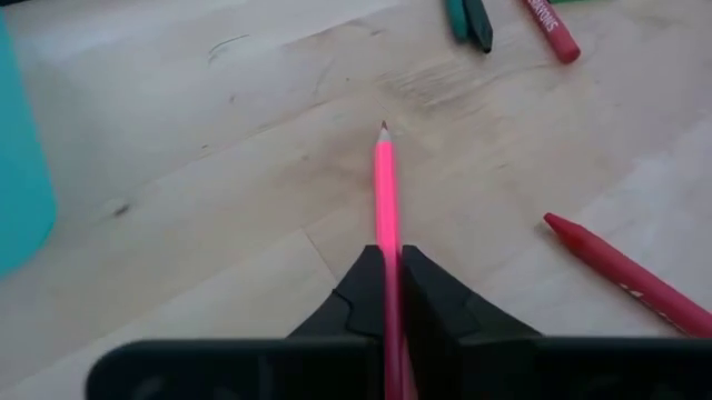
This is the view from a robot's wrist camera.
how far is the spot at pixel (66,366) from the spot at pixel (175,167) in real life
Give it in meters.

0.057 m or so.

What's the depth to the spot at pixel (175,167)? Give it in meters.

0.109 m, roughly.

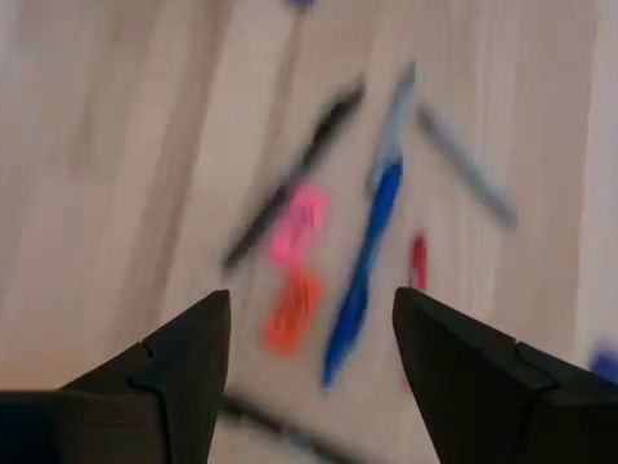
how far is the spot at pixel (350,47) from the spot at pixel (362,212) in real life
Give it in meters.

0.109 m or so.

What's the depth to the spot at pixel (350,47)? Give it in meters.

0.271 m, roughly.

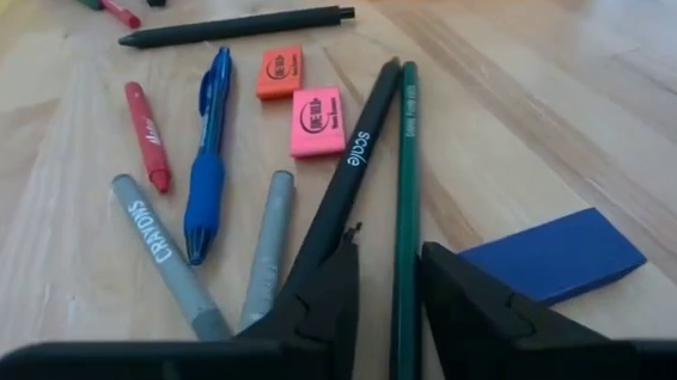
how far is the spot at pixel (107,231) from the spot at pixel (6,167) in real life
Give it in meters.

0.046 m or so.

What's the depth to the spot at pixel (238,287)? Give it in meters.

0.073 m, roughly.

